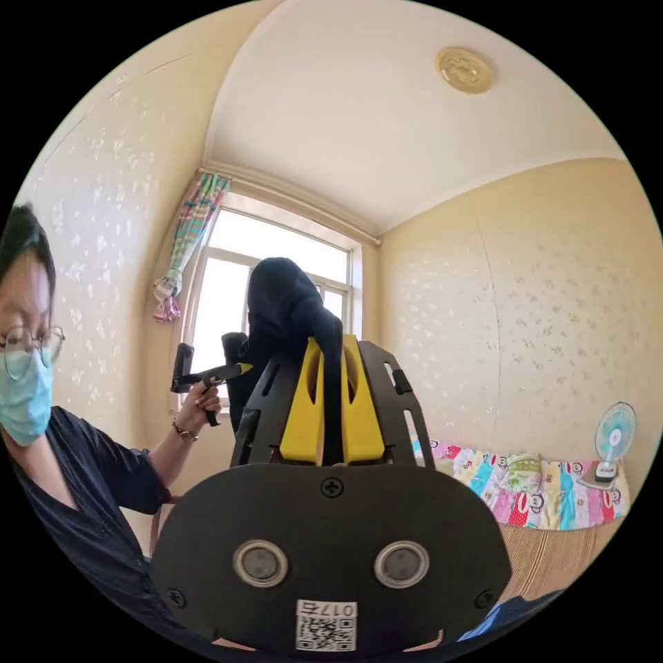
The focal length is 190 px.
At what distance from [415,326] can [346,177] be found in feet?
6.26

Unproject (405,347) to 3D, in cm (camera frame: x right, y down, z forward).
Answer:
(89.9, 9.0, 218.0)

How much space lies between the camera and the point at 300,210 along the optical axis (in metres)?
1.91

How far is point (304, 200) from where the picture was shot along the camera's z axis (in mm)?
1935

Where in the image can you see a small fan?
[611,431]

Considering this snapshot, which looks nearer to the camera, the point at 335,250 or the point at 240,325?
the point at 240,325

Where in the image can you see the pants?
(282, 304)

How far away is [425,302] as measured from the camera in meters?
2.03

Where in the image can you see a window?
(280, 238)

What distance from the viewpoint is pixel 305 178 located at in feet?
5.74

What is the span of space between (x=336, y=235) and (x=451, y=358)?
2007 mm

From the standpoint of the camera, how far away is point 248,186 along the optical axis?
1508 mm

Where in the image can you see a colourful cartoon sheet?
[536,503]

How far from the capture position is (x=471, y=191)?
1.51 metres

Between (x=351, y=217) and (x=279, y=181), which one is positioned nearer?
(x=279, y=181)

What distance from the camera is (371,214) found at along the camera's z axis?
2372mm

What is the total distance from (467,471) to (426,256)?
7.402 feet

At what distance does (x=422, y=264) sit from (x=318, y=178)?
160.4cm

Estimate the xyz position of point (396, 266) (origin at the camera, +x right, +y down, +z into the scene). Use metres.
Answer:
(0.922, -0.990, 2.429)

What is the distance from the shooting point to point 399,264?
2398mm
